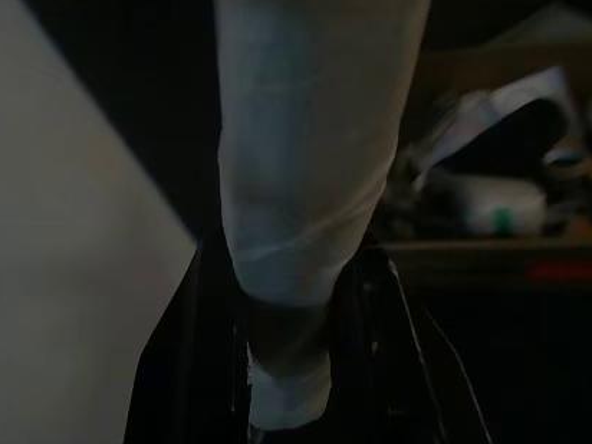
In camera coordinates, the point at (569, 62) has a depth of 32.1 in.
Of the point at (473, 155) and the point at (273, 321), the one with the larger depth is the point at (473, 155).
Looking at the point at (482, 55) and the point at (347, 249), the camera sits closer to the point at (347, 249).
The z-distance from the camera to the point at (436, 201) is 30.8 in.
Along the camera's viewing axis, the point at (354, 322) is 3.0 in out.
